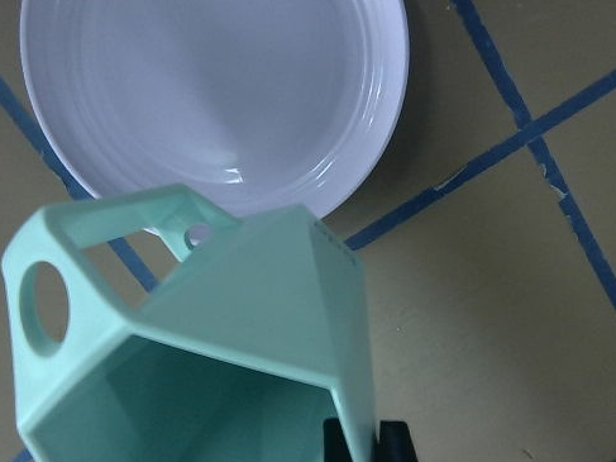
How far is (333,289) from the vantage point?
179 millimetres

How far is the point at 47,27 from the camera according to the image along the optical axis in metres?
0.308

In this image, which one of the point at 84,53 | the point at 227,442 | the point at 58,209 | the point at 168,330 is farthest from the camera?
the point at 84,53

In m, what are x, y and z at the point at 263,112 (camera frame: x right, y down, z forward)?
(-0.025, -0.068, 0.338)

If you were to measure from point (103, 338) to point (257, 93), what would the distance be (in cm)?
23.1

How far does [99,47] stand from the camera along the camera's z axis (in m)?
0.322

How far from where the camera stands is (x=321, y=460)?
172 mm

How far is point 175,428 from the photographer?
182mm

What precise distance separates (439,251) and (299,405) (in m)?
0.195

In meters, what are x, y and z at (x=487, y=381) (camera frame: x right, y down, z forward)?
(0.120, 0.101, 0.388)

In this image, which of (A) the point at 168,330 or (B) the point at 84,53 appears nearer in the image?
(A) the point at 168,330

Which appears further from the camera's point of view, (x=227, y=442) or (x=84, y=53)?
(x=84, y=53)

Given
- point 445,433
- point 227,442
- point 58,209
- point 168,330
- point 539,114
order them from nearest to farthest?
point 168,330
point 58,209
point 227,442
point 539,114
point 445,433

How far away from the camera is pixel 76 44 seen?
31.7 cm

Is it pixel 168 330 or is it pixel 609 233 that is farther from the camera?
pixel 609 233

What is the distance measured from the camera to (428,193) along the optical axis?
0.355 m

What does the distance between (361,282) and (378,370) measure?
0.165 m

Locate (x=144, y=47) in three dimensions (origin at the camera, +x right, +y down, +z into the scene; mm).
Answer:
(-89, -101, 327)

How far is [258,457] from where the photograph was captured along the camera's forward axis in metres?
0.183

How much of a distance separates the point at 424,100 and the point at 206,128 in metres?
0.126

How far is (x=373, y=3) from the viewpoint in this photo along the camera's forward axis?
0.314 metres

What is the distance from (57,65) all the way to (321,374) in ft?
0.842

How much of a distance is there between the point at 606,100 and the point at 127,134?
0.278m
